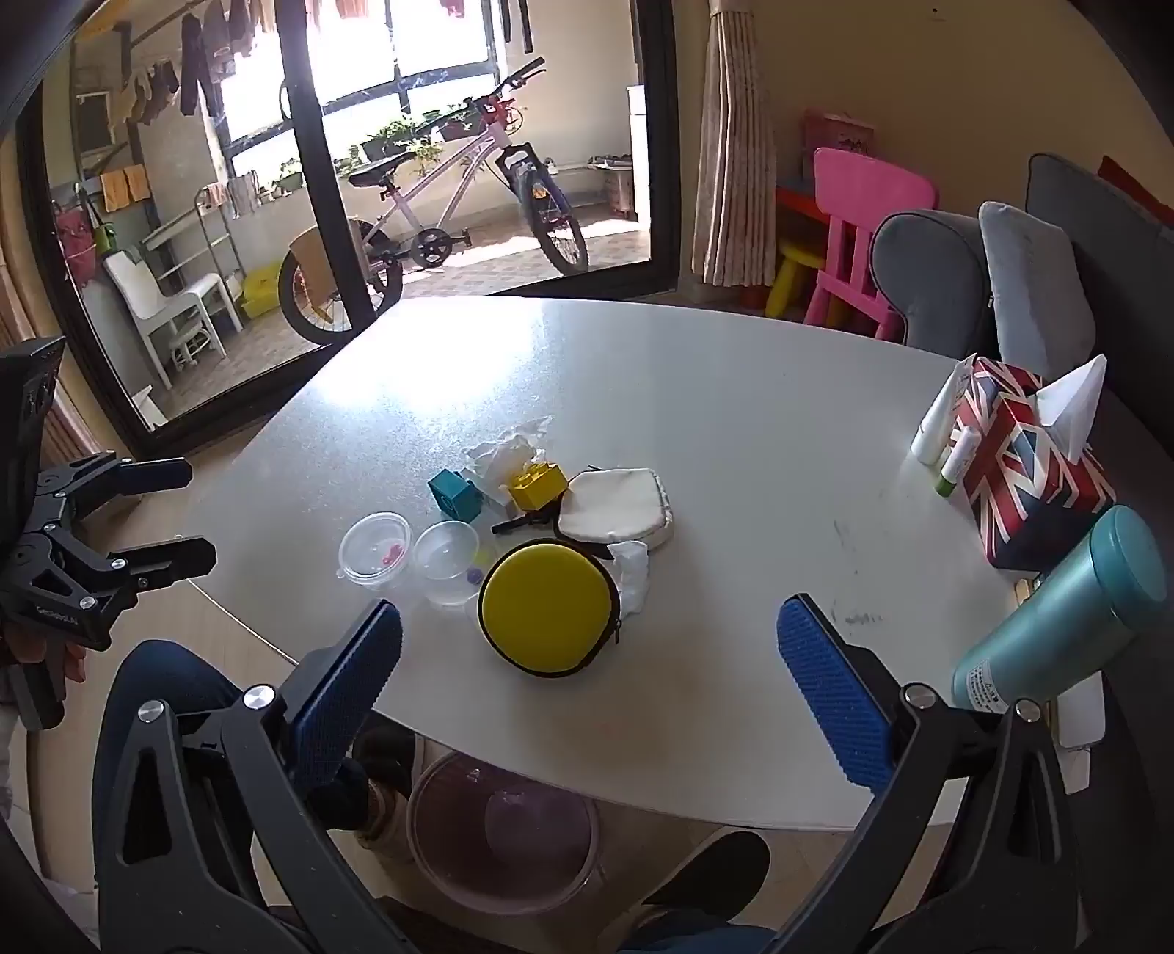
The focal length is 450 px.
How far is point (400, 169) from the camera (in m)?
1.323
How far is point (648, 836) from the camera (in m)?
0.489
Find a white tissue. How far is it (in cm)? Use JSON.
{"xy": [629, 571], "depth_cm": 26.1}
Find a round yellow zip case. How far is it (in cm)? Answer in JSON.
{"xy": [548, 607], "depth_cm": 24.0}
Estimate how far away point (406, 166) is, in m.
1.330
